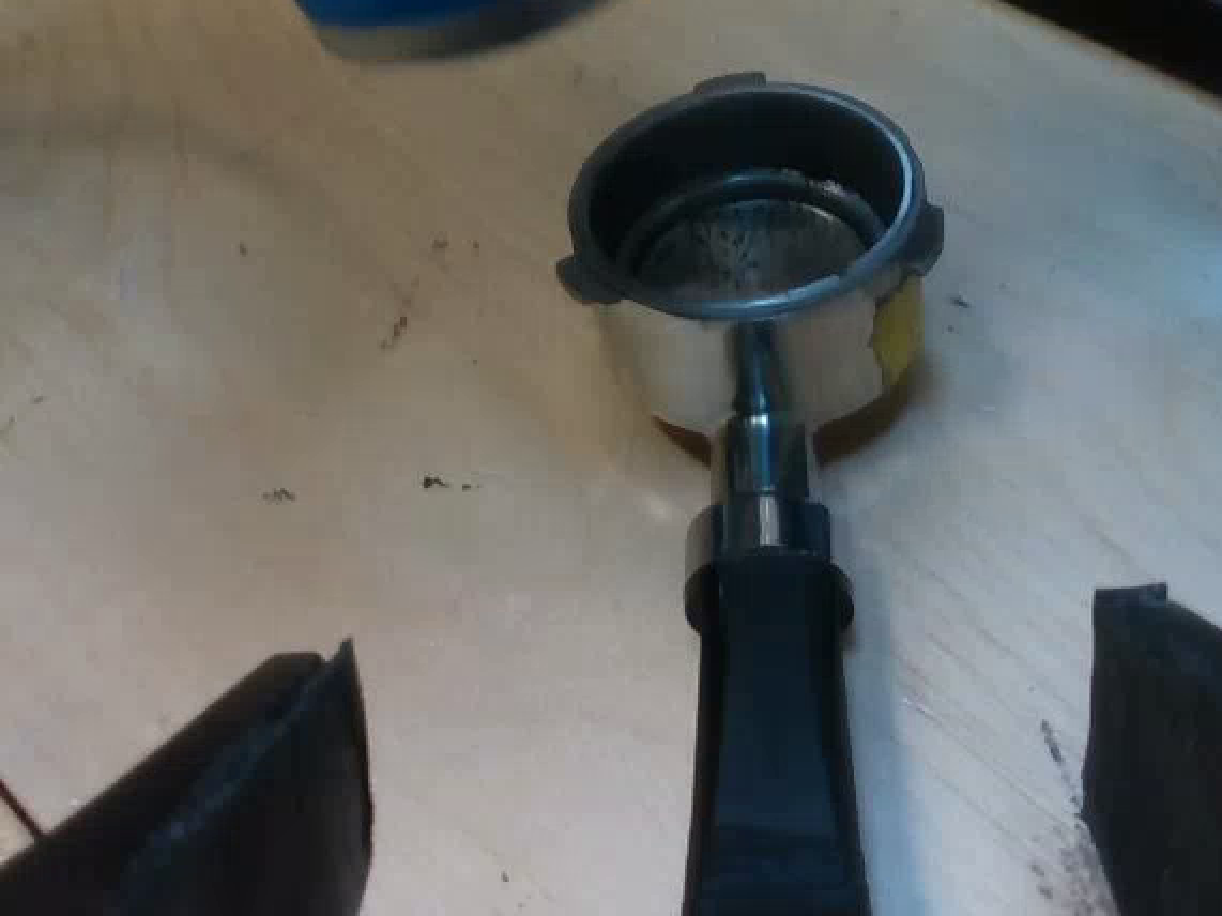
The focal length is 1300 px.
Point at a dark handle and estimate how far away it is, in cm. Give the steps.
Position in the image: (773, 831)
Opposite edges: (698, 734), (846, 734)
Span in pixels = 846 - 698 = 148 px
Real span ≈ 2.0 cm
Depth = focal length · real span / span in pixels = 1300 · 2.0 / 148 = 17.6 cm
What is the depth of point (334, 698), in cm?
10.0
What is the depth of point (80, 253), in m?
0.271
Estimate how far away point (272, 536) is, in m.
0.229
